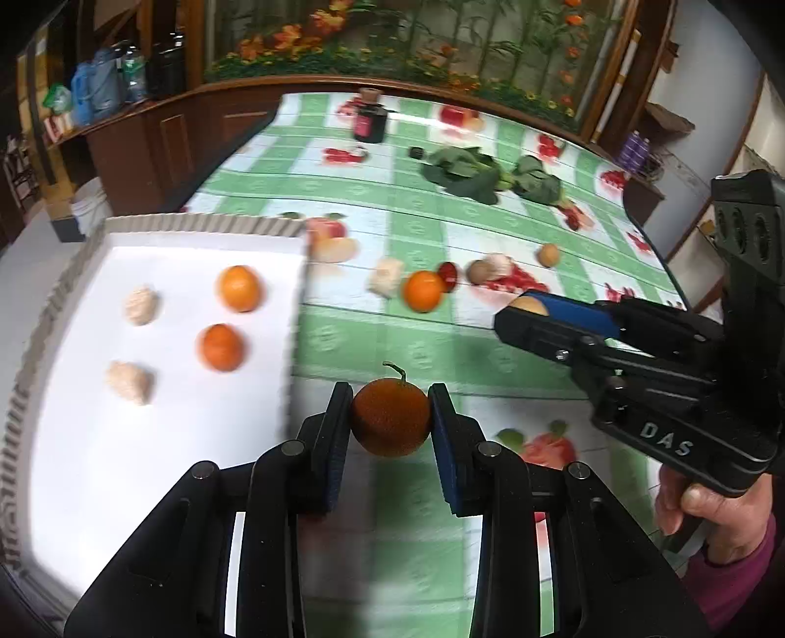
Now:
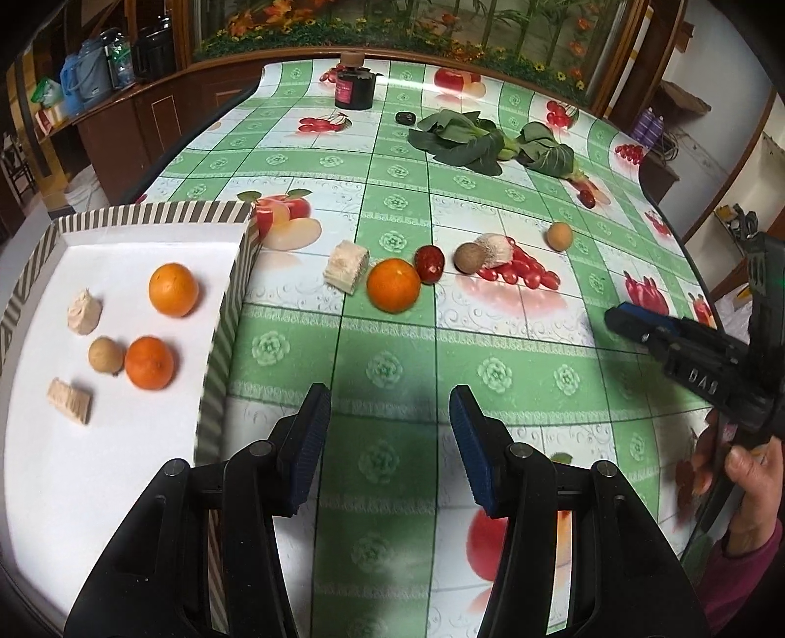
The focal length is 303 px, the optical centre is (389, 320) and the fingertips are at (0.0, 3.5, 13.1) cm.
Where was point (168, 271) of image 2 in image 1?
[241, 271]
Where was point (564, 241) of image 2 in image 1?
[553, 259]
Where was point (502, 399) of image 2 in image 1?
[509, 378]
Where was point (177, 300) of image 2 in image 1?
[249, 295]
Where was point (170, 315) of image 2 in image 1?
[235, 309]
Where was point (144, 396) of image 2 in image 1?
[214, 376]
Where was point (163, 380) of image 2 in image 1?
[233, 362]
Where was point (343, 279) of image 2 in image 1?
[387, 285]
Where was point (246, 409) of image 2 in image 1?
[310, 385]
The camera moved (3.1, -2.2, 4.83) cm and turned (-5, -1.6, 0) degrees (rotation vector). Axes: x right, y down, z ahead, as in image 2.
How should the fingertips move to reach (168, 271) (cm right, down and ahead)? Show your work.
Same point in image 1: (241, 271)
Lens distortion: too large to triangulate
Estimated depth ≈ 14.2 cm
Right of the camera ≈ -13.0 cm
Down from the camera ≈ -2.9 cm
Offset = (right, down, depth) − fingertips = (-13.0, -2.9, 14.2) − (0.0, 3.5, 13.1) = (-13.0, -6.4, 1.1) cm
Between the fingers? no
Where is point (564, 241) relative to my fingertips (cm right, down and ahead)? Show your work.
Same point in image 1: (553, 259)
Lens distortion: too large to triangulate
Estimated depth ≈ 23.2 cm
Right of the camera ≈ 15.7 cm
Down from the camera ≈ -7.1 cm
Offset = (right, down, depth) − fingertips = (15.7, -7.1, 23.2) − (0.0, 3.5, 13.1) = (15.7, -10.6, 10.1) cm
Between the fingers? no
